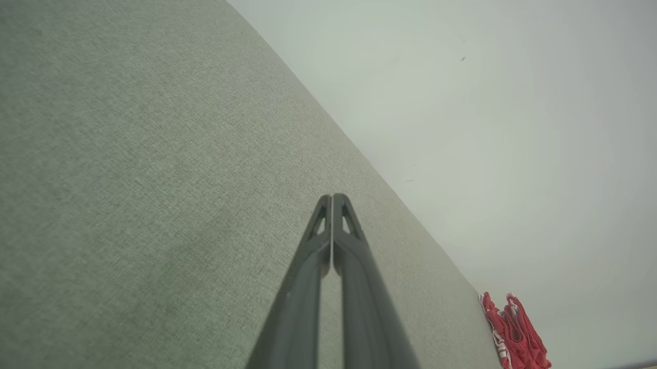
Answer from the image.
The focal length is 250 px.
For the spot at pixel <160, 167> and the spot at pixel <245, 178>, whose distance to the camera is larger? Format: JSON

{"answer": "spot at pixel <245, 178>"}

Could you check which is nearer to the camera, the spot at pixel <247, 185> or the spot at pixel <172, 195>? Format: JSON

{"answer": "spot at pixel <172, 195>"}

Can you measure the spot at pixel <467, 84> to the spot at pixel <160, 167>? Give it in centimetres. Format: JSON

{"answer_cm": 61.4}

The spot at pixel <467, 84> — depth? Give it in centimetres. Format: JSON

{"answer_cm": 55.0}

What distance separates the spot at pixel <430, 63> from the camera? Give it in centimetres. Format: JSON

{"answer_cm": 54.1}

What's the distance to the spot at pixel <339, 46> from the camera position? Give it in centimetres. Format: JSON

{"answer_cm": 54.9}

